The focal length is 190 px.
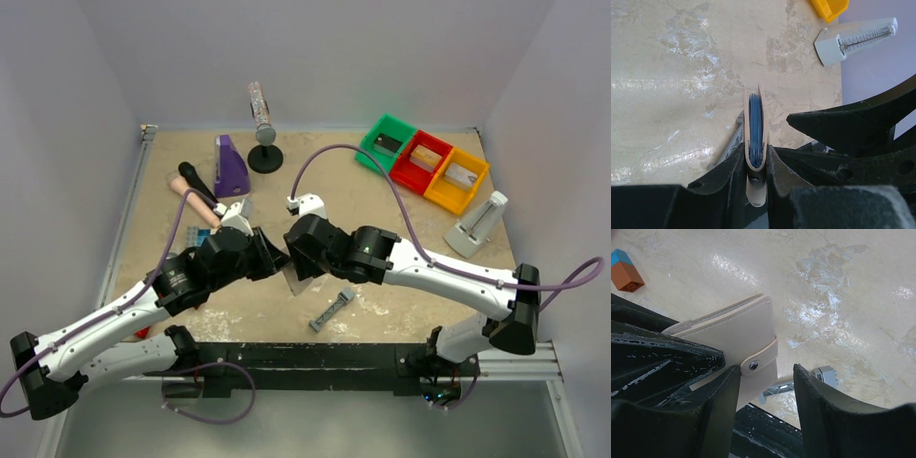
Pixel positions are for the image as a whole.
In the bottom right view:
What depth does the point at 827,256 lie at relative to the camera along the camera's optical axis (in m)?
0.310

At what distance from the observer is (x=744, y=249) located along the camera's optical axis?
32.1cm

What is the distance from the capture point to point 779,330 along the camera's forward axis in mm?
336

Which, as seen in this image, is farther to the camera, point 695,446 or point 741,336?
point 741,336

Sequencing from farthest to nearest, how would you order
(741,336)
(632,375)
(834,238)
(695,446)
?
(834,238)
(741,336)
(632,375)
(695,446)

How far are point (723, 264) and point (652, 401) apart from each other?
0.283 meters

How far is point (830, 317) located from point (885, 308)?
0.302 feet

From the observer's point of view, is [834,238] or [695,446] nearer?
[695,446]

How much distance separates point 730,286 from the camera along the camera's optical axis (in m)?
0.333

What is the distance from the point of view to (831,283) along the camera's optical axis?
315 mm

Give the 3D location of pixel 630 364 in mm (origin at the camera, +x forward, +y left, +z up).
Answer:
(93, 69, -9)

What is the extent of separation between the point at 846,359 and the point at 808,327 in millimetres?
89

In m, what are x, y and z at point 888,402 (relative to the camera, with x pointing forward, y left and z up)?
(0.336, -0.220, -0.102)

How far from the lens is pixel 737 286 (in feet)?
1.088

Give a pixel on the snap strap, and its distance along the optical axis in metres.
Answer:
(759, 363), 0.155 metres

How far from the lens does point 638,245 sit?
0.337m

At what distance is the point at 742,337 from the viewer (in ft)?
0.442
